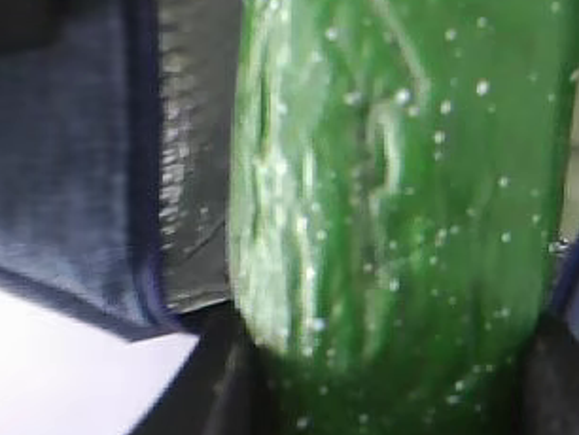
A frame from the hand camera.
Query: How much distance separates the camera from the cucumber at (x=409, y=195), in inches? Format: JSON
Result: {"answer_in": 3.4}
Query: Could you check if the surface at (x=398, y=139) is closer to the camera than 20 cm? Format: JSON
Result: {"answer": true}
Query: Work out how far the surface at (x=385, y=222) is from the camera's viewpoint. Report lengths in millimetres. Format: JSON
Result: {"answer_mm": 88}
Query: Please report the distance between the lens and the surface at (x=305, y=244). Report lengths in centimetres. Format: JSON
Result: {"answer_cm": 9.0}
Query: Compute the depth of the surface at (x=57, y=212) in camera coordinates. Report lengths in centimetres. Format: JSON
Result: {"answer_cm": 16.2}
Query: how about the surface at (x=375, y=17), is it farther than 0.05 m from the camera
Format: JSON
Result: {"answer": true}
